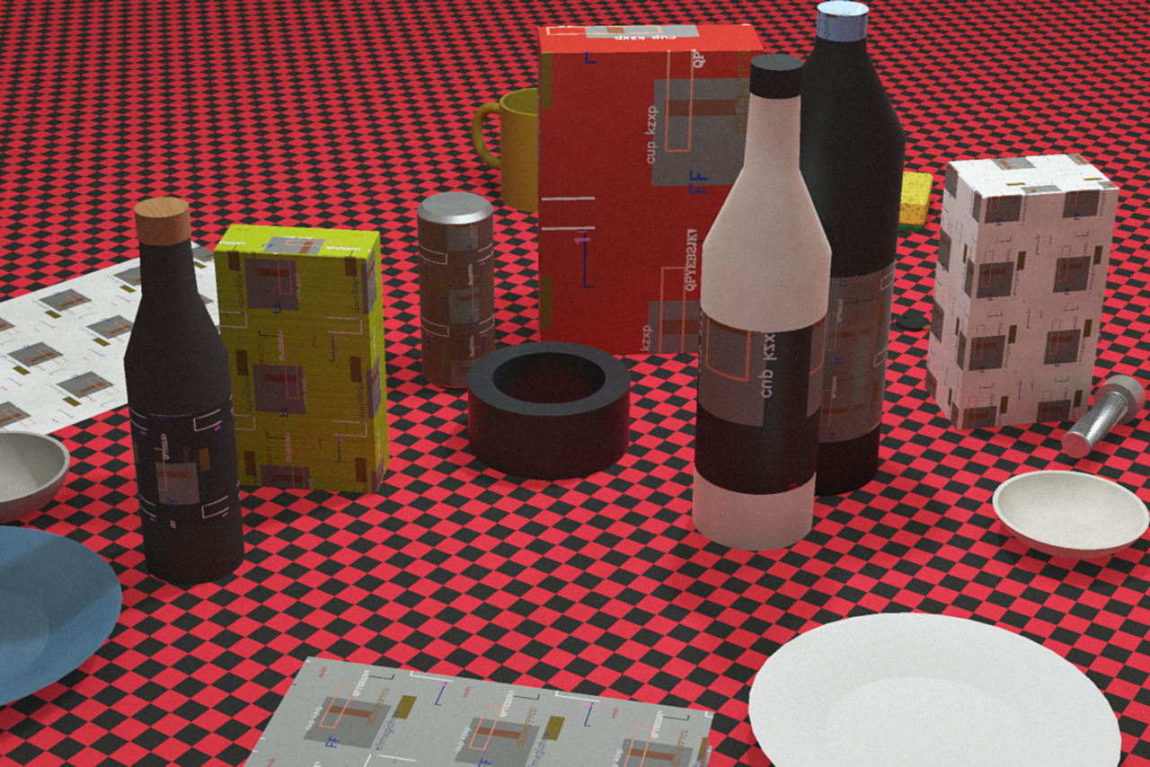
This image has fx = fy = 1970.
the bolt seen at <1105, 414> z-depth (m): 1.33
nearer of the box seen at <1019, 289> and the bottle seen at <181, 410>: bottle
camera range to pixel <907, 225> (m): 1.66
